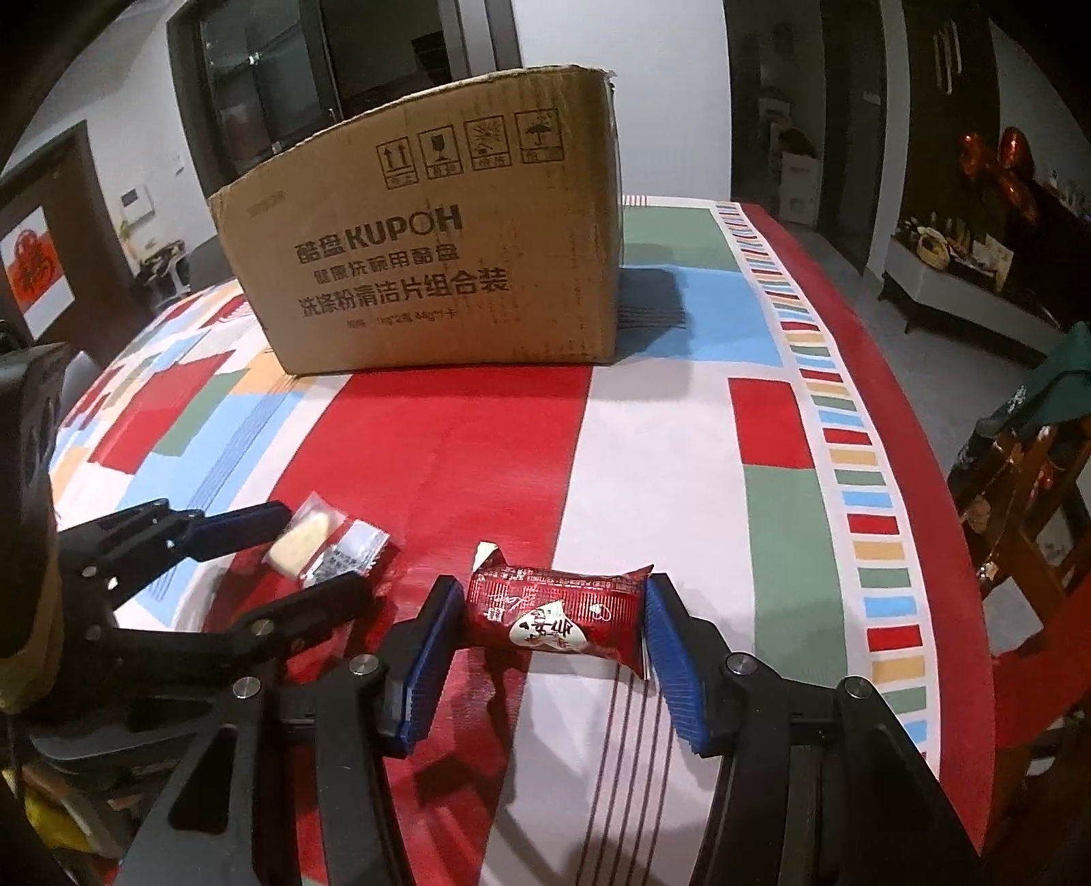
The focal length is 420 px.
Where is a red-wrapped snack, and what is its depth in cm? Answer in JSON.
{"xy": [528, 607], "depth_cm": 10.8}
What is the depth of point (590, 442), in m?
0.186
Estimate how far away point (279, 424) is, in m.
0.231
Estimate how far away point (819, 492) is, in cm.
15.1
